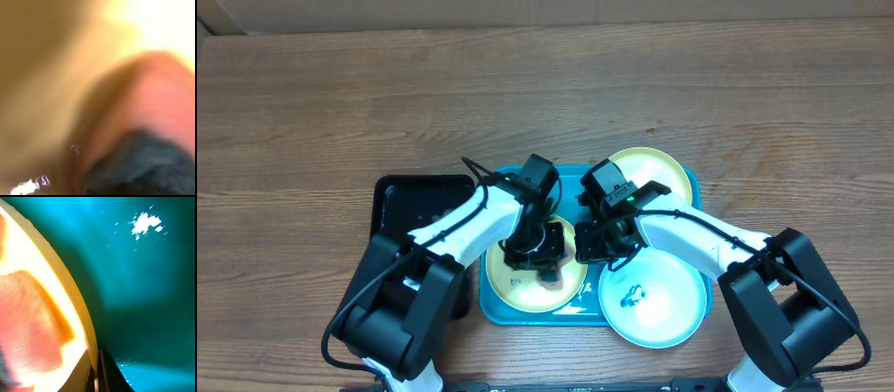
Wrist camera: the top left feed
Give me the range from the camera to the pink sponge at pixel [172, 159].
Estimated at 88 mm.
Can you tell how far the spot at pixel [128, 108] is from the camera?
Somewhere near 87 mm.
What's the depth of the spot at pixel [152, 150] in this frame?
Looks like 87 mm.
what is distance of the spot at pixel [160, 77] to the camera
It's roughly 89 mm from the lens.
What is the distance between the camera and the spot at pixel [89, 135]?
I'd say 89 mm.
